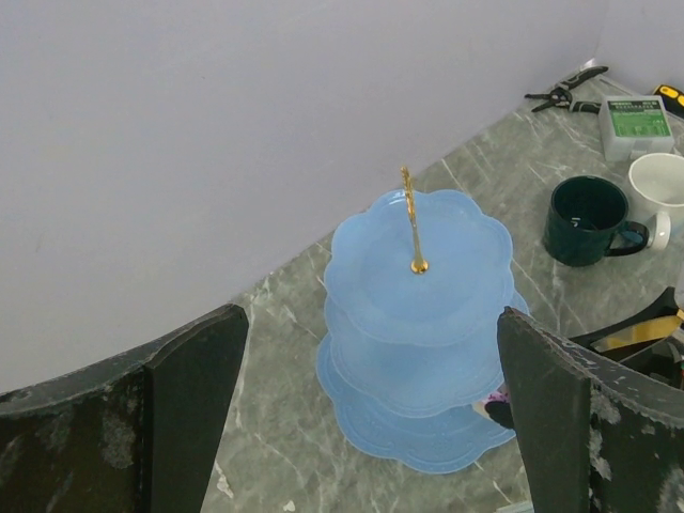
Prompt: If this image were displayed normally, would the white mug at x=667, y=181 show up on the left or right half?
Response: right

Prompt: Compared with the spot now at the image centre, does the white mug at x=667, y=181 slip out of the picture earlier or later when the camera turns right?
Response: later

